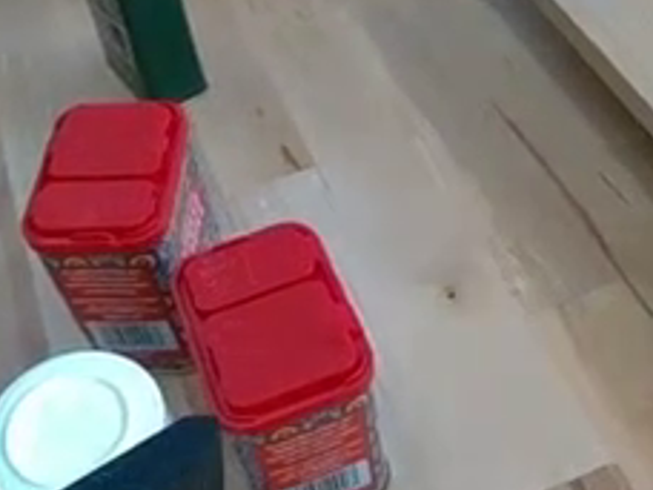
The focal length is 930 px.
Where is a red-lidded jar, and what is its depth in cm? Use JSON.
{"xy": [279, 336], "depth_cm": 26.3}
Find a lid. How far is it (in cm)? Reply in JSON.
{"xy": [81, 408], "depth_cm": 22.3}
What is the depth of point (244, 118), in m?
0.437
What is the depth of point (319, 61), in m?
0.457
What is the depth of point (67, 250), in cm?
29.6
